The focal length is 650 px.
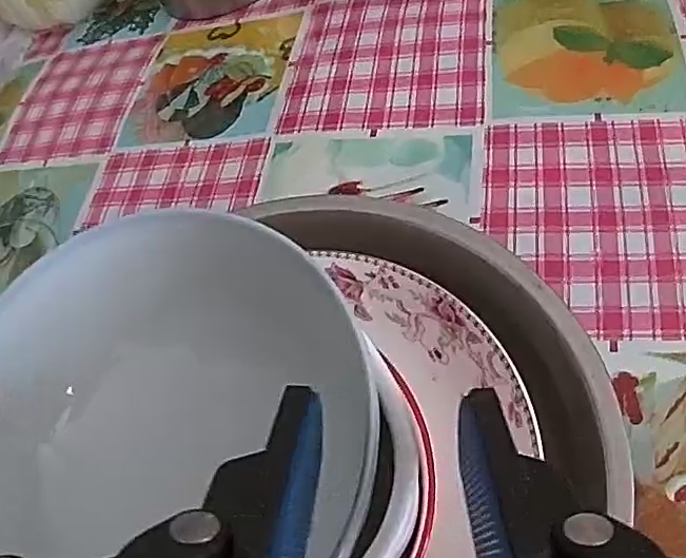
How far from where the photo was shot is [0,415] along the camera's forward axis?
0.496 ft

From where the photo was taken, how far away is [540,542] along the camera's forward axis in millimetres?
80

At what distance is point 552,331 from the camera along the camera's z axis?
0.210m

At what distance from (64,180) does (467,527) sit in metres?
0.346

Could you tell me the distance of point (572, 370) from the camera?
20.1 cm

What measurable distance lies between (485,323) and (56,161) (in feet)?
1.117

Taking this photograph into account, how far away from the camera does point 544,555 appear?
0.254 feet

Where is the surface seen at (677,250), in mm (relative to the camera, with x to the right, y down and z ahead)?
(152, -11, 268)

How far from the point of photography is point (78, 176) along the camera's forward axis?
0.410 metres

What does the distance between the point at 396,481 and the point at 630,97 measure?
0.271 metres

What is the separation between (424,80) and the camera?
1.182 ft

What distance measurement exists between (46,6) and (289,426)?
0.510m

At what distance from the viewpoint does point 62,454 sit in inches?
6.15

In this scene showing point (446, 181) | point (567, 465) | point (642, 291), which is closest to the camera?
point (567, 465)

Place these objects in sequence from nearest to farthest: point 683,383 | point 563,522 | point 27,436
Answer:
point 563,522 < point 27,436 < point 683,383

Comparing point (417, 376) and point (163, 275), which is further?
point (417, 376)

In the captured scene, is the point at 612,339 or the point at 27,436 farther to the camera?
the point at 612,339

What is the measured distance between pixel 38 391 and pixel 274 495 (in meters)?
0.099

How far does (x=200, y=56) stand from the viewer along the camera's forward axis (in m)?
0.437

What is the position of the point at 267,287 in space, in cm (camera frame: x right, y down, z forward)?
(-1.8, 0.2, 15.1)

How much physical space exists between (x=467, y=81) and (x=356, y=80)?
6.7cm

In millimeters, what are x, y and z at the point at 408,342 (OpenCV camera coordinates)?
(25, 24, 246)

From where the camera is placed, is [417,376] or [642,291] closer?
[417,376]
